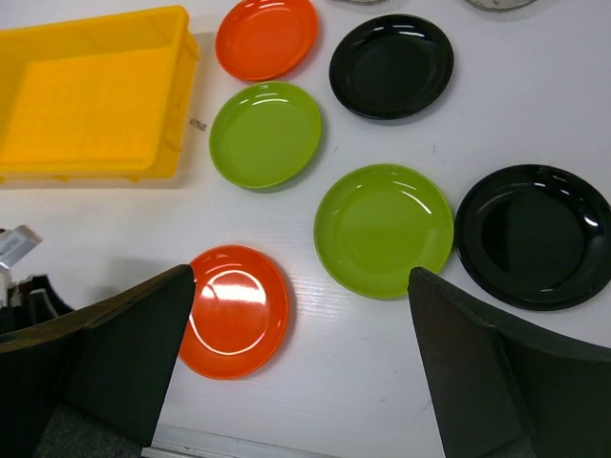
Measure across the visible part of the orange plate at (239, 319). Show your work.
Physical size ~ 14.7 cm
Opposite edges: (228, 378), (245, 247)
Apparent size = sqrt((245 - 228)**2 + (378 - 247)**2) = 132 px
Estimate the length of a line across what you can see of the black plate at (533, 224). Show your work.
Physical size ~ 15.0 cm
Opposite edges: (533, 165), (533, 309)
Apparent size = 309 - 165 = 144 px
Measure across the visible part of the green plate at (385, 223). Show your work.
Physical size ~ 15.0 cm
Opposite edges: (325, 268), (439, 191)
Apparent size = sqrt((439 - 325)**2 + (268 - 191)**2) = 138 px
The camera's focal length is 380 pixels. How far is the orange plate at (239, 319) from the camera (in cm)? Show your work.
Distance from the camera = focal length * physical size / apparent size = 380 * 14.7 / 132 = 42.3 cm
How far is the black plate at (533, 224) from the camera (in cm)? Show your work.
Distance from the camera = focal length * physical size / apparent size = 380 * 15.0 / 144 = 39.6 cm
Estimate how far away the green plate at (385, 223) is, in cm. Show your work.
Distance from the camera = focal length * physical size / apparent size = 380 * 15.0 / 138 = 41.3 cm
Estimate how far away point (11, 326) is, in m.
0.346
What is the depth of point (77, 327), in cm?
8.3
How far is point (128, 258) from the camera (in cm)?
49.4
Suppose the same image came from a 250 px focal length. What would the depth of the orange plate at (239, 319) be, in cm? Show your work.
Distance from the camera = focal length * physical size / apparent size = 250 * 14.7 / 132 = 27.8 cm
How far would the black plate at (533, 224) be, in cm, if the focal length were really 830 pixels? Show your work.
Distance from the camera = focal length * physical size / apparent size = 830 * 15.0 / 144 = 86.5 cm
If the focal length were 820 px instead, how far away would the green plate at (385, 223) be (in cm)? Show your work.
Distance from the camera = focal length * physical size / apparent size = 820 * 15.0 / 138 = 89.1 cm
